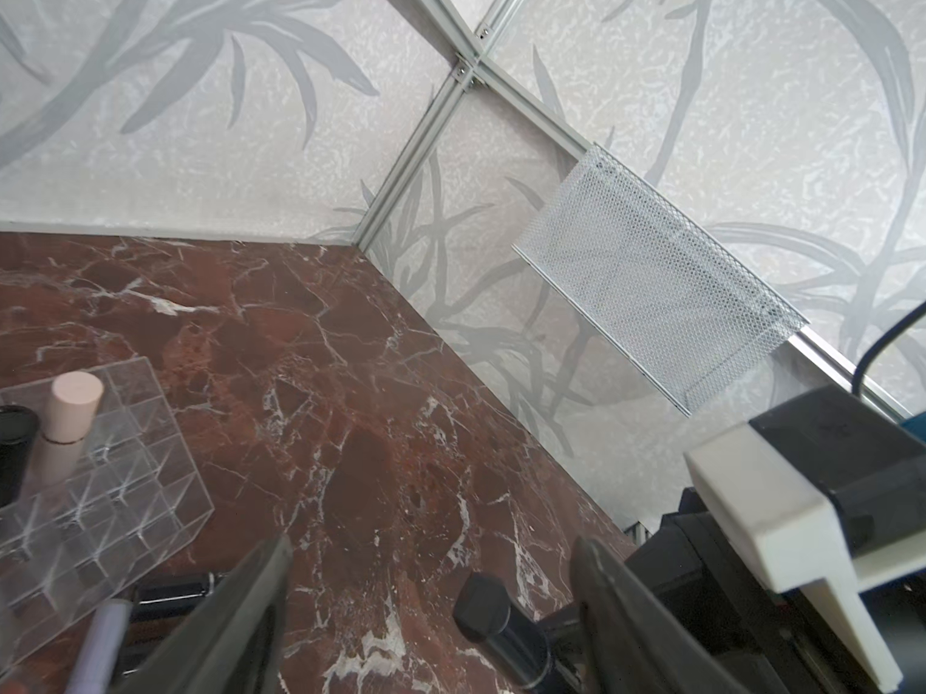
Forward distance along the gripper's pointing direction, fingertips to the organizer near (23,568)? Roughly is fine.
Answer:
3 inches
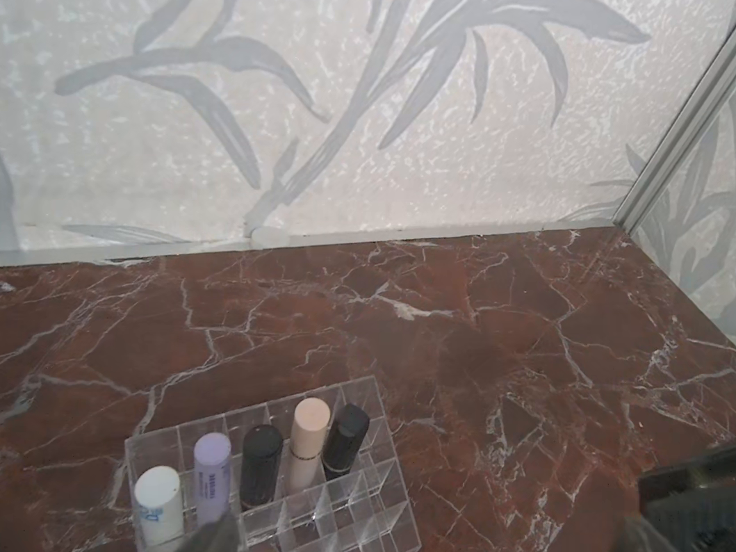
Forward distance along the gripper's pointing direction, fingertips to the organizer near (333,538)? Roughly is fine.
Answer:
5 inches
